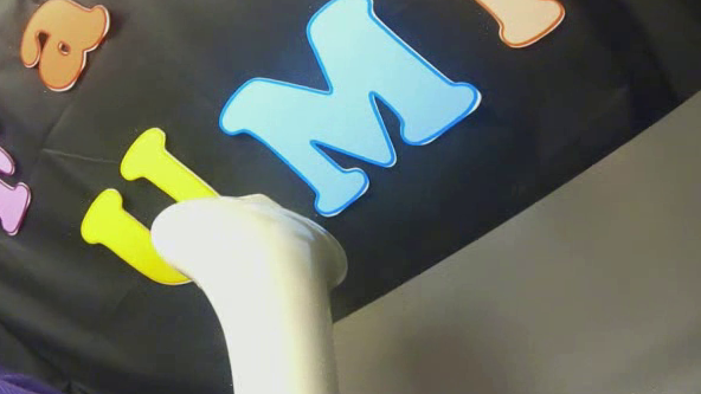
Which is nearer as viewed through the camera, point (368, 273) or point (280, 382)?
point (280, 382)

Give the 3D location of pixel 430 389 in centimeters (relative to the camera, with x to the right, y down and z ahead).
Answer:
(6.8, 16.9, 26.6)

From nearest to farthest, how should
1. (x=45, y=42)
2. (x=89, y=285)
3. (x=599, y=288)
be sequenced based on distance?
(x=599, y=288)
(x=45, y=42)
(x=89, y=285)

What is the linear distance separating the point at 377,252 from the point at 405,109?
29.9cm

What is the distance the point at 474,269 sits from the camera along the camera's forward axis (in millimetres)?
350

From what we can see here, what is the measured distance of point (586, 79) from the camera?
57.9 cm

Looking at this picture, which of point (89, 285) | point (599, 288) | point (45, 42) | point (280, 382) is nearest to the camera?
point (280, 382)

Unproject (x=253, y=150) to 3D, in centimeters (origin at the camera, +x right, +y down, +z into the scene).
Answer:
(-16.4, -9.7, 66.1)

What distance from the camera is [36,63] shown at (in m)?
0.577

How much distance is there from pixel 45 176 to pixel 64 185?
5.9 cm

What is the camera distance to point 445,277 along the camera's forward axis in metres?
0.364

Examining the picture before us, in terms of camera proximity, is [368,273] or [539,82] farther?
[368,273]

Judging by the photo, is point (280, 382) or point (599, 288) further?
point (599, 288)

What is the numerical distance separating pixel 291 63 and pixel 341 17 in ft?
0.403

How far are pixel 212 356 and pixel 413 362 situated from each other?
0.651 meters

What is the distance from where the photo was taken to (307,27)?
58.3cm

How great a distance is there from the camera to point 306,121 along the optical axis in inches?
25.11

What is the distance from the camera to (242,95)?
0.627 meters

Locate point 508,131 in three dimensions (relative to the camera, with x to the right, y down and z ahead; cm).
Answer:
(26.8, -13.9, 62.2)

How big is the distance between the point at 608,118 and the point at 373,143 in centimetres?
45.3

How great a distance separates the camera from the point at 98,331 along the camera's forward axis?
0.744 metres

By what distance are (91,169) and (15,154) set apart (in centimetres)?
22.9

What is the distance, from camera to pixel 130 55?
0.596m
